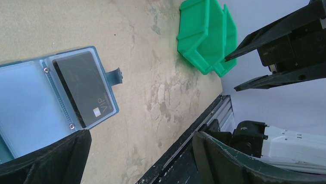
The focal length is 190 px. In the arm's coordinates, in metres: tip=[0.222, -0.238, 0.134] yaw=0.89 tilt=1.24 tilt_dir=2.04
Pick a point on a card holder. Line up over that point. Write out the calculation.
Card holder: at (17, 103)
Going straight down, the gripper lands at: (65, 137)
Gap right in the picture ≈ -0.059 m
Gap up in the picture ≈ 0.030 m
Picture right, in the arm's axes = (cos(yaw), sin(yaw)) = (cos(0.89), sin(0.89)) = (0.629, 0.777)
Picture up, in the arm's axes = (-sin(yaw), cos(yaw)) = (-0.777, 0.629)
Move = gap right × picture right + gap up × picture up = -0.059 × (0.629, 0.777) + 0.030 × (-0.777, 0.629) = (-0.060, -0.027) m
New position = tip + move = (0.222, -0.238) + (-0.060, -0.027) = (0.162, -0.265) m
Length of the move = √((-0.060)² + (-0.027)²) = 0.066 m
Already lined up (within 0.02 m)? 0.066 ≥ 0.02, so no
